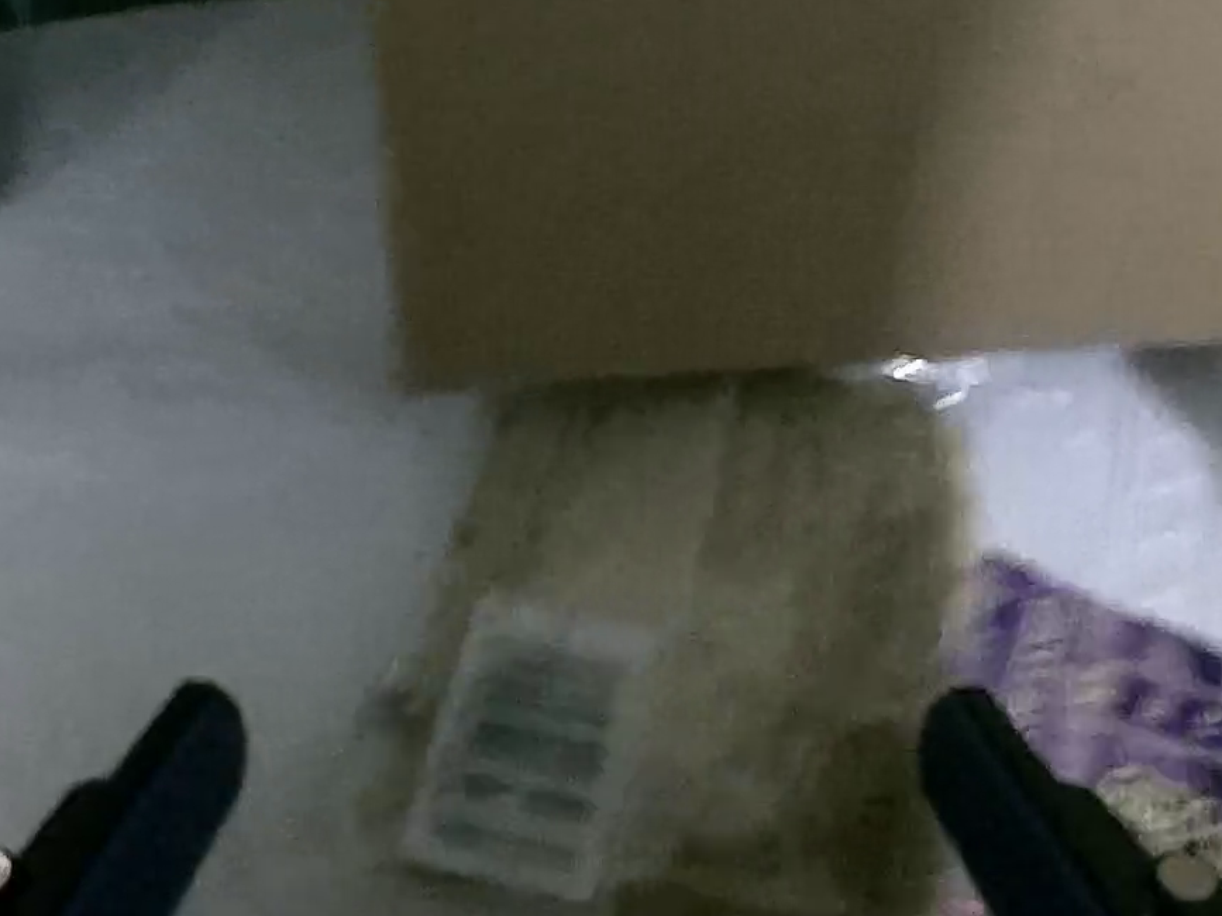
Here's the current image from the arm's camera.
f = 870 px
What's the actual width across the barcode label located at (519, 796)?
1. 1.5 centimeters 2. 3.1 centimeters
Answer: 2.
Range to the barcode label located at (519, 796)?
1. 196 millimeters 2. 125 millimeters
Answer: 2.
